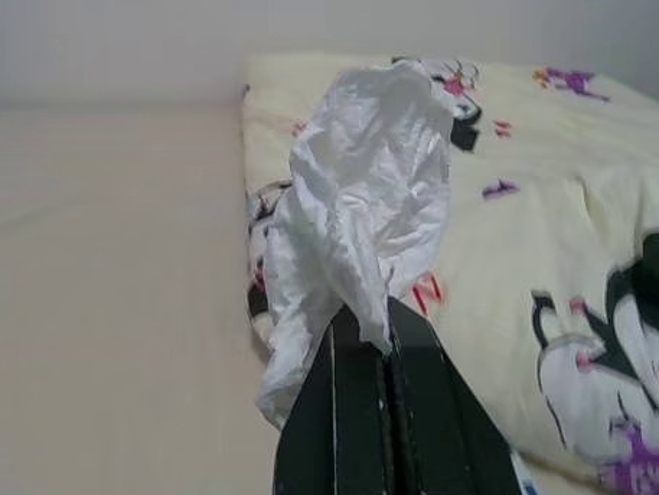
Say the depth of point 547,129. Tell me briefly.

Point 547,129 sits 33.1 inches from the camera.

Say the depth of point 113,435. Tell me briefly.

Point 113,435 sits 18.0 inches from the camera.

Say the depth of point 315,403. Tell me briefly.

Point 315,403 sits 3.0 inches from the camera.

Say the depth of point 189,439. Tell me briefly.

Point 189,439 sits 18.0 inches from the camera.

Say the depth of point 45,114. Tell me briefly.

Point 45,114 sits 35.7 inches from the camera.

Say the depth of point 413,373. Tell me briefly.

Point 413,373 sits 3.1 inches from the camera.

